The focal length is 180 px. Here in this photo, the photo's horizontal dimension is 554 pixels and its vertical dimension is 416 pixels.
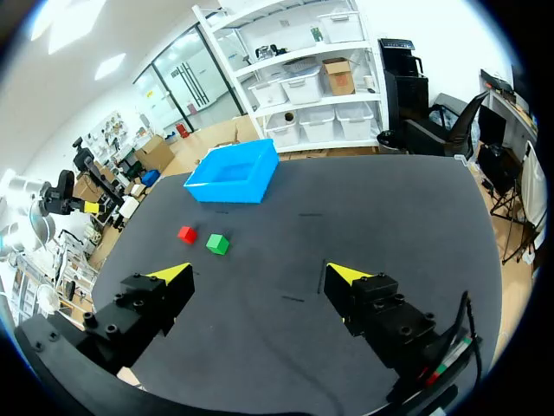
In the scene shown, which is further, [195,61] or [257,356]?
[195,61]

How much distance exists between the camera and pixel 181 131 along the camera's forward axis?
382.2cm

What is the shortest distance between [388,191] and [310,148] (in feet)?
4.362

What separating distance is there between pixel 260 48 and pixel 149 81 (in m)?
3.721

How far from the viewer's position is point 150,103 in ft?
11.273

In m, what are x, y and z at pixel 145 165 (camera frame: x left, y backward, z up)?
(2.367, -2.983, 0.731)

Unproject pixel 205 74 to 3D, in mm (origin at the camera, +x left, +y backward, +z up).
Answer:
(1211, -2853, 2534)

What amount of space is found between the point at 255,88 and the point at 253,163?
1133 mm

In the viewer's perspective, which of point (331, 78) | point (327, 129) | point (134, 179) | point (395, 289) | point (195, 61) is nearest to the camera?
point (395, 289)

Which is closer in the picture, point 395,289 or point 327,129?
point 395,289

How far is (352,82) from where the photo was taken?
990 millimetres

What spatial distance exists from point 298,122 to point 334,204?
1.324 metres

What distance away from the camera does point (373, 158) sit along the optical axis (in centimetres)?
37.5

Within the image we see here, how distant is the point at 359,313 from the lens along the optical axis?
6.1cm

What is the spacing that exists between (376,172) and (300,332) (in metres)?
0.339

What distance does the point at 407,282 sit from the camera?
18.7 cm

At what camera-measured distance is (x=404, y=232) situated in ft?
0.776

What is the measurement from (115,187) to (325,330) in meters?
3.568

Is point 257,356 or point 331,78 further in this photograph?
point 331,78

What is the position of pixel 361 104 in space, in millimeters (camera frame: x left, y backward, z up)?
(-812, -1253, 839)

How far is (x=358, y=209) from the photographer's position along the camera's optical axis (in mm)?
306

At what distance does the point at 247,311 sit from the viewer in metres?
0.258

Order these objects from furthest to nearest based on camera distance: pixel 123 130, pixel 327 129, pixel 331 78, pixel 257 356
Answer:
pixel 123 130
pixel 327 129
pixel 331 78
pixel 257 356
